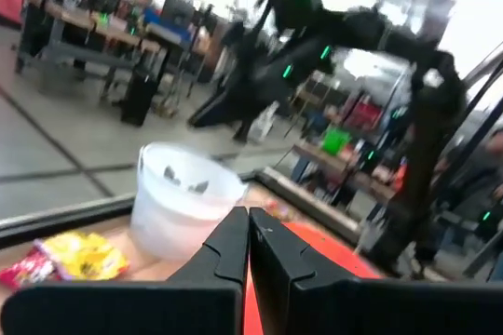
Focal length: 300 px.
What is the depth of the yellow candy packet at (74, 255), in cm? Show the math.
Physical size ≈ 8.1 cm
Edge pixels: (47, 255), (123, 255)
Size in pixels = 123 - 47 = 76 px
Distance = focal length × physical size / size in pixels = 300 × 8.1 / 76 = 32.0 cm
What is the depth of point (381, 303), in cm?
3.5
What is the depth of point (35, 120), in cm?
255.3
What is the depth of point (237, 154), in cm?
394.9
